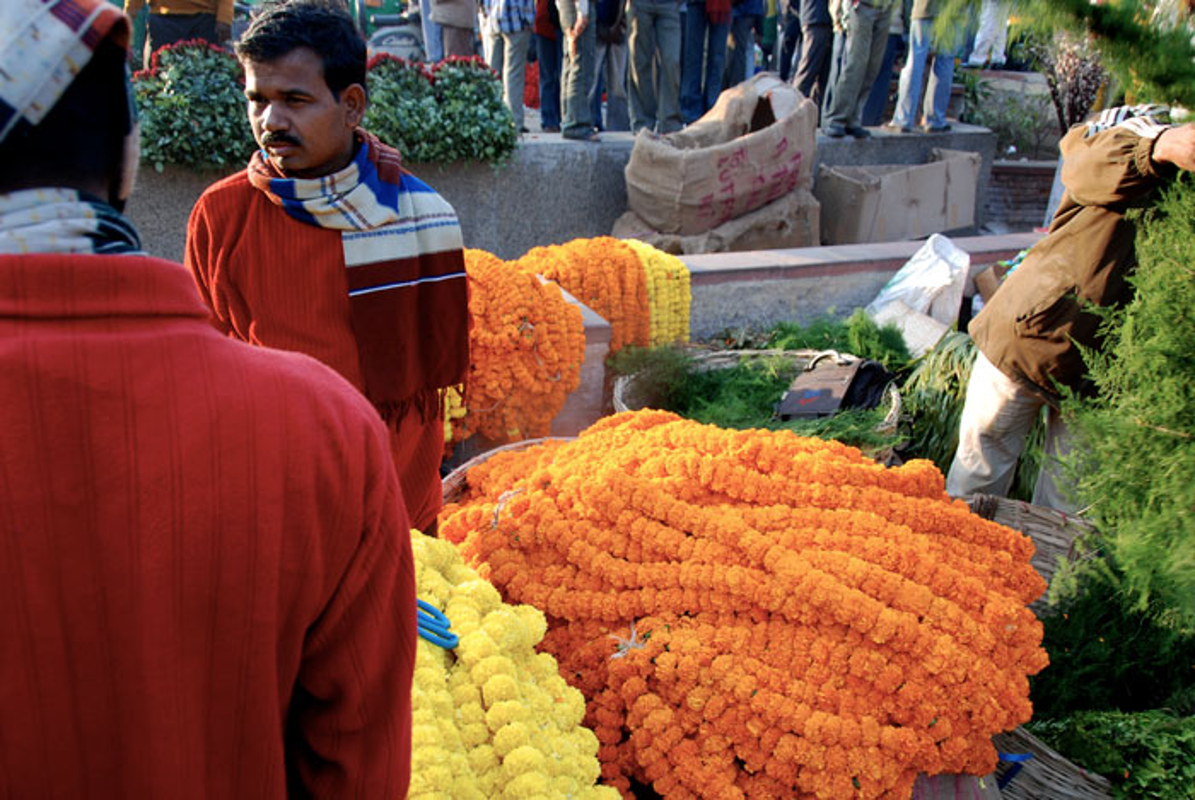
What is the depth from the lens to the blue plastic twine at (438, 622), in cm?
160.0
